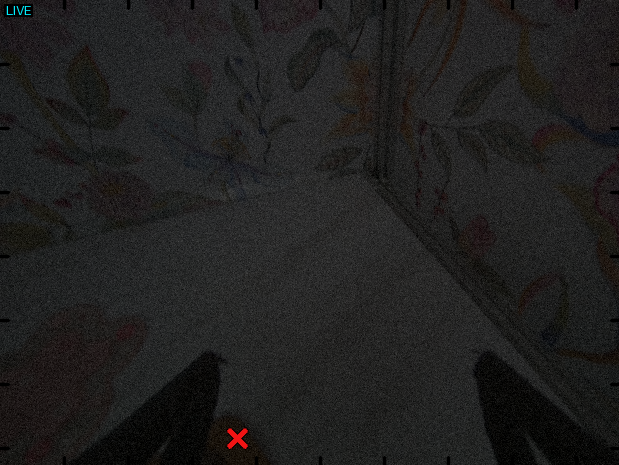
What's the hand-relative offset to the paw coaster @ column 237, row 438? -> Left 8.0cm; down 14.1cm; forward 4.6cm
